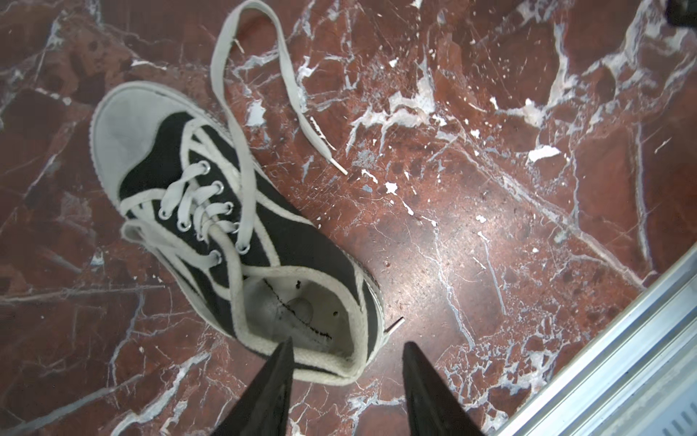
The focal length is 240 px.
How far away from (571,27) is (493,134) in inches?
4.10

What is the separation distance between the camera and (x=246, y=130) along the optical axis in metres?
0.201

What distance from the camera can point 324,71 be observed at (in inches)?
7.87

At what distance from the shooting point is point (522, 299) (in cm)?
21.7

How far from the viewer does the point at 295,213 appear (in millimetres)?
158

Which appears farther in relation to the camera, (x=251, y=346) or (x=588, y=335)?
(x=588, y=335)

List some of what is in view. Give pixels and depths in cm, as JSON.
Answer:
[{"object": "black canvas shoe", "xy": [211, 211], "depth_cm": 15.8}]

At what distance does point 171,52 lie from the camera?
19.5 cm

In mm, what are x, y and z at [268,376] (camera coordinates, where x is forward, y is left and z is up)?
(75, 24, -46)

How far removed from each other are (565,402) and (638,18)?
317 mm

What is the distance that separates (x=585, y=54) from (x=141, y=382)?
1.509ft

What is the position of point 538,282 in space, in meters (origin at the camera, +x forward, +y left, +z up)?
(0.216, -0.169, -0.054)

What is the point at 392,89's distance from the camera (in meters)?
0.202

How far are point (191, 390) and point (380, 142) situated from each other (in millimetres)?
258

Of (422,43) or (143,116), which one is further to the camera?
(422,43)

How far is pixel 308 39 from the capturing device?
19.8 cm

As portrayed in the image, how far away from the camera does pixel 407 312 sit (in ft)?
0.704
